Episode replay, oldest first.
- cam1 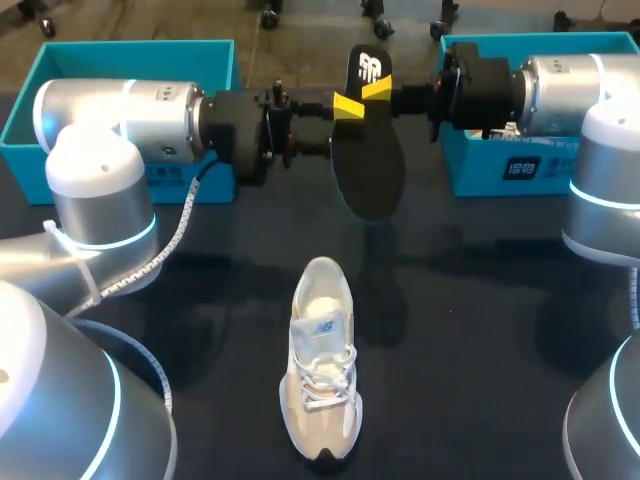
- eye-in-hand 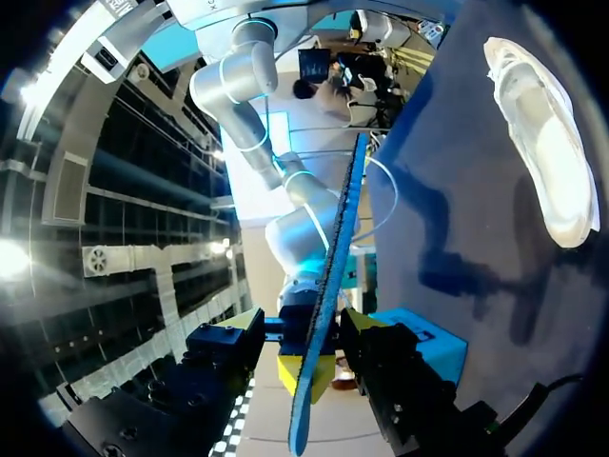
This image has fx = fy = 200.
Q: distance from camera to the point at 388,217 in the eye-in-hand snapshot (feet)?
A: 2.5
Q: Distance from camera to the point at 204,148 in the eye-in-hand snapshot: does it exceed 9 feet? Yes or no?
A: yes
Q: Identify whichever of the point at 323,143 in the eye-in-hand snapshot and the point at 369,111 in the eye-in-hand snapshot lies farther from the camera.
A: point at 323,143 in the eye-in-hand snapshot
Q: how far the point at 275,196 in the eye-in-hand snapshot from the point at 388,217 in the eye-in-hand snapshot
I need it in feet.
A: 4.6
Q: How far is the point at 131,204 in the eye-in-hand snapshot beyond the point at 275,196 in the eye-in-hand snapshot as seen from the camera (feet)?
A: 2.9
